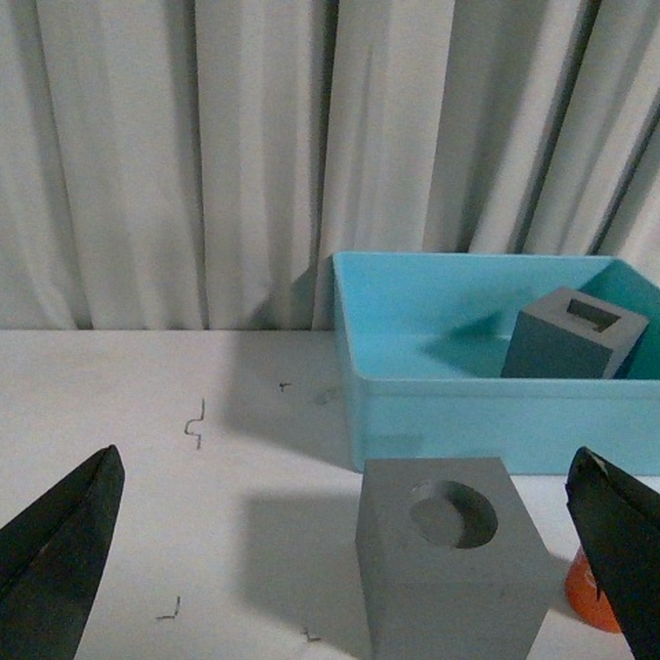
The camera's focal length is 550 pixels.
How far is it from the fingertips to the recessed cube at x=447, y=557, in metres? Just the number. 0.225
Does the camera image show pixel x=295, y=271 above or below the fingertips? above
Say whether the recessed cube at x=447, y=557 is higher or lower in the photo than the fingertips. lower
